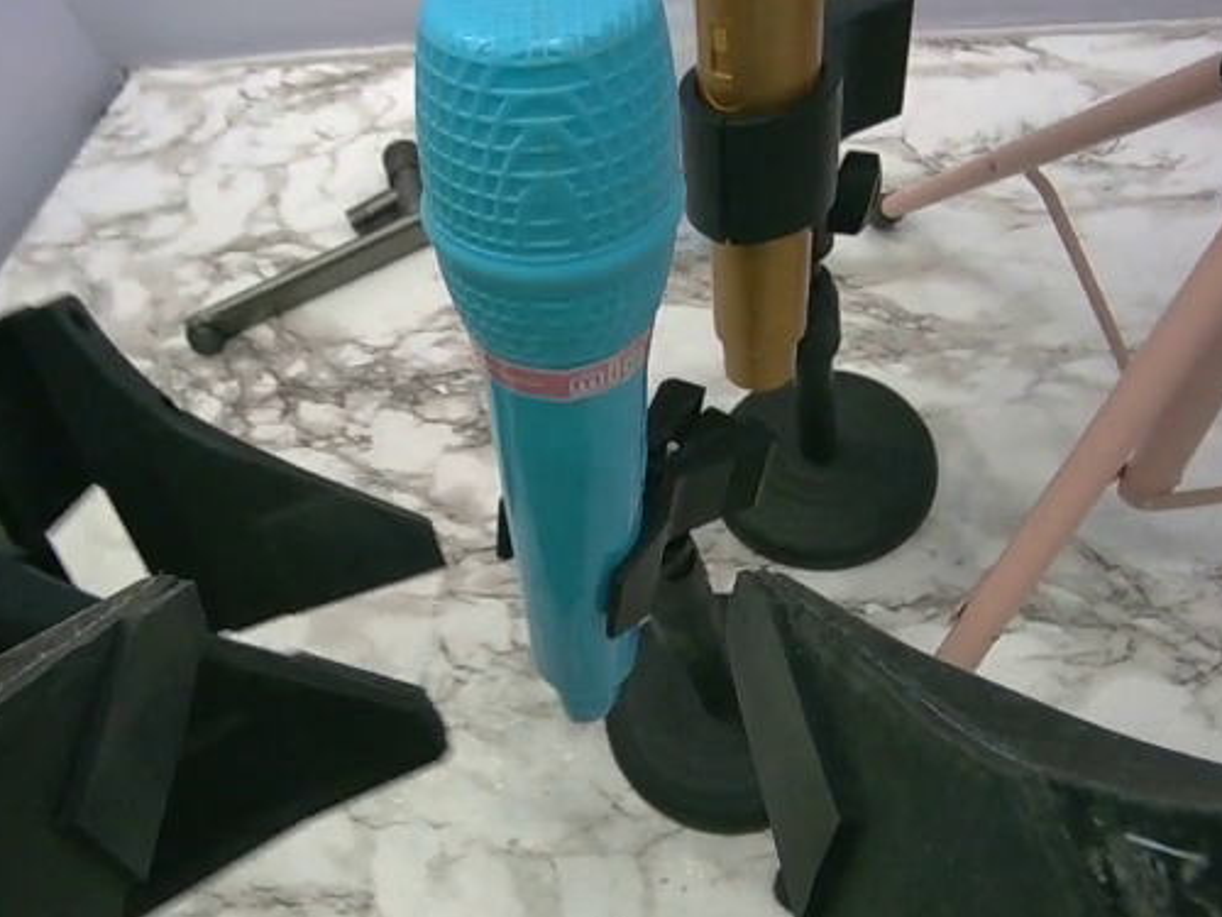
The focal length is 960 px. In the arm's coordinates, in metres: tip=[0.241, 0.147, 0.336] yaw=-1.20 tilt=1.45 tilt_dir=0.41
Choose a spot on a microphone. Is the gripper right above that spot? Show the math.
Microphone: pixel (548, 135)
Spot straight below the gripper: (732, 912)
Offset right in the picture ≈ 0.028 m, ignoring height (the point only appears left of the landing spot because of the viewpoint)
Offset up in the picture ≈ 0.050 m
Picture right, in the arm's axes = (cos(yaw), sin(yaw)) = (cos(-1.20), sin(-1.20)) = (0.362, -0.932)
Picture up, in the arm's axes = (-sin(yaw), cos(yaw)) = (0.932, 0.362)
Move = offset right × picture right + offset up × picture up = 0.028 × (0.362, -0.932) + 0.050 × (0.932, 0.362) = (0.057, -0.008) m
Target = tip + move = (0.241, 0.147) + (0.057, -0.008) = (0.298, 0.139) m
Length of the move = √(0.057² + (-0.008)²) = 0.058 m
Lined up (within 0.02 m)? 0.058 ≥ 0.02, so no
